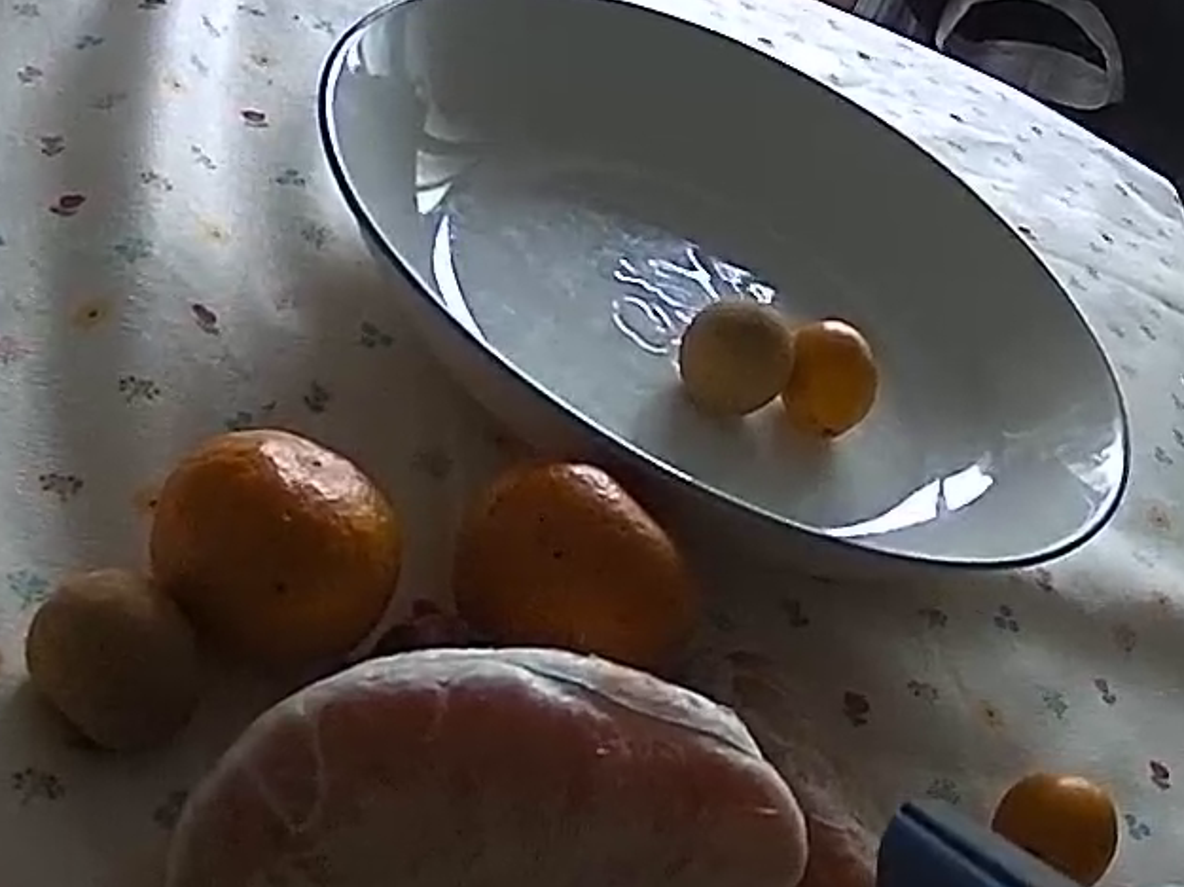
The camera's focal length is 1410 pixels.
[request] Which is it in the photo: is the brown fruit at (114, 656) to the left or to the right of the white bowl at (1008, 271)?
[reply] Left
[request] Considering only the image's vertical axis, to reach the white bowl at (1008, 271), which way does the brown fruit at (114, 656) need to move?
[reply] Up
[request] Does the white bowl at (1008, 271) have to move farther from or closer to the camera to get to the brown fruit at (114, 656)?
[reply] Closer
[request] With an aperture of 6 cm, is the gripper too narrow for the brown fruit at (114, 656)? Yes or no?
[reply] No
